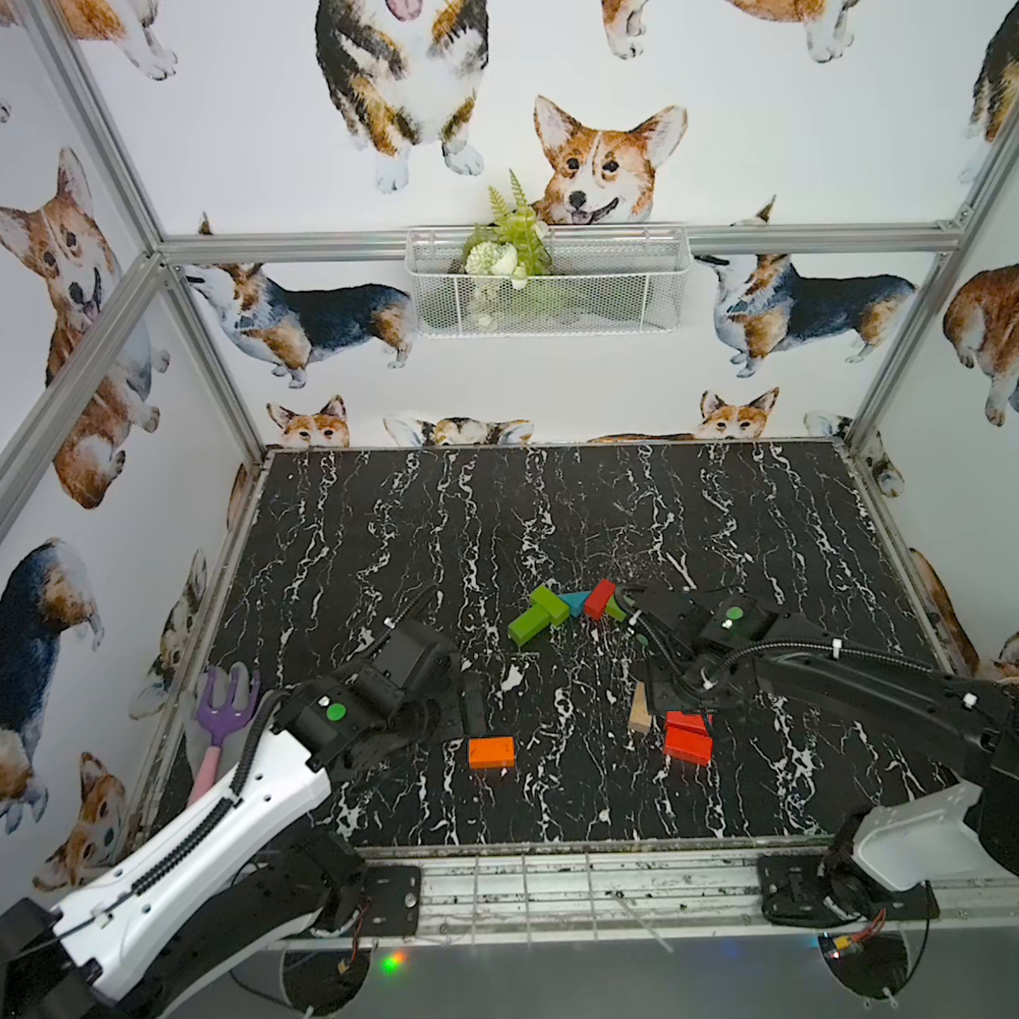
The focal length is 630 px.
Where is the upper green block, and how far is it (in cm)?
(551, 605), 99.0 cm
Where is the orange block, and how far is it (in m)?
(486, 753), 0.851 m
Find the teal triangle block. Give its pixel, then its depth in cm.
(574, 601), 99.1 cm
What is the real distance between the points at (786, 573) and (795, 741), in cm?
28.1
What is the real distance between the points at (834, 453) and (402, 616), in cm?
97.3
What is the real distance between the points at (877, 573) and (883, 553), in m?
0.052
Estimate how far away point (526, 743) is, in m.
0.874
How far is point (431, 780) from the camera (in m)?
0.847
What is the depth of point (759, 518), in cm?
113.1
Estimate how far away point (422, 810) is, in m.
0.820
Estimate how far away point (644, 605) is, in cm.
65.1
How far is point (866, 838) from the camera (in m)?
0.636
